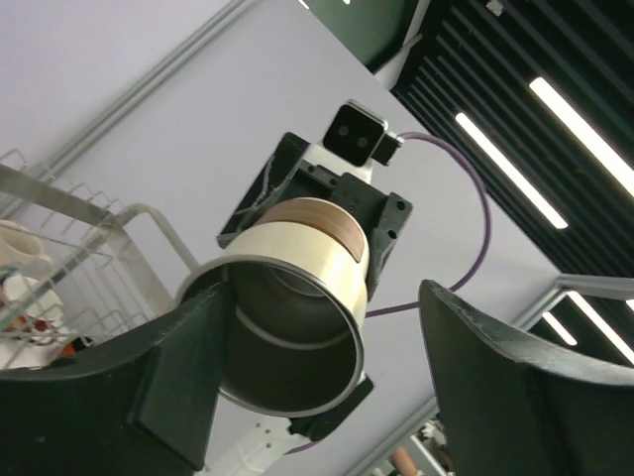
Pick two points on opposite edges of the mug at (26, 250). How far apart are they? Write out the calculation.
Physical span ≈ 8.8 cm
Opposite edges: (26, 228), (26, 274)
Span in pixels = 274 − 228 = 46 px
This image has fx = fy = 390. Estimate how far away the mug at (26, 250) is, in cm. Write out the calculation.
Depth = focal length × physical span / span in pixels = 390 × 8.8 / 46 = 74.6 cm
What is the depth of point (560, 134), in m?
2.228
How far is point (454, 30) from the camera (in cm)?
229.7
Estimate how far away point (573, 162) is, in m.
2.256
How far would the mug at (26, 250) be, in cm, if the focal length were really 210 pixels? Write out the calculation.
Depth = focal length × physical span / span in pixels = 210 × 8.8 / 46 = 40.2 cm
